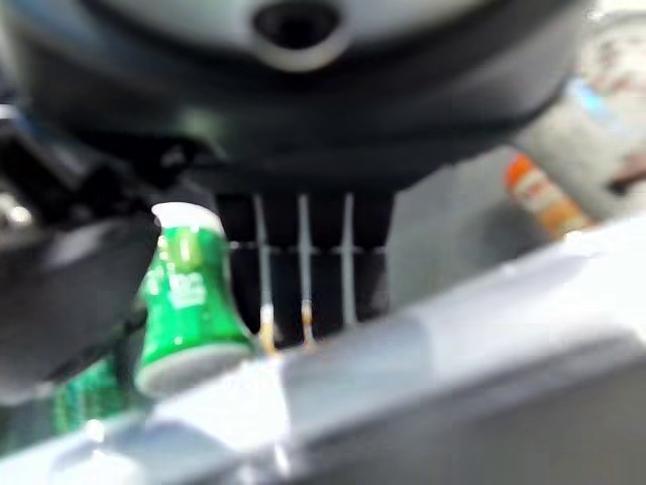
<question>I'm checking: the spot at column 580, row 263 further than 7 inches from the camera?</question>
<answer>Nope</answer>
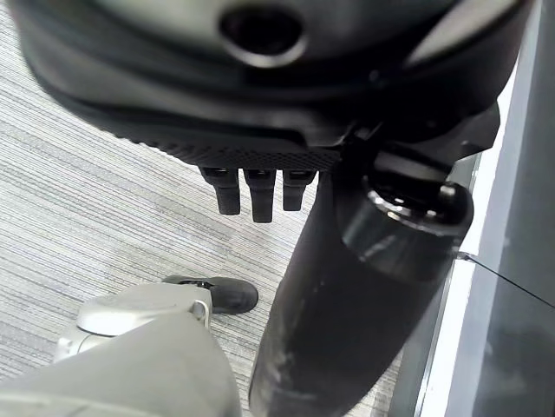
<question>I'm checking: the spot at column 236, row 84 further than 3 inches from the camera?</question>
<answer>Nope</answer>
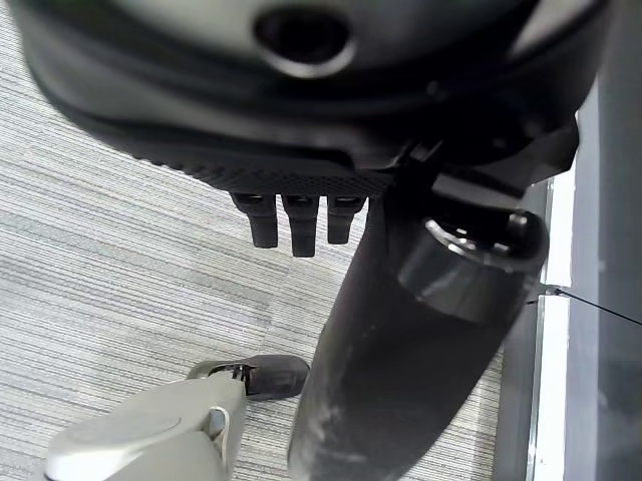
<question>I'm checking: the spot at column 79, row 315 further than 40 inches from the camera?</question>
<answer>Nope</answer>
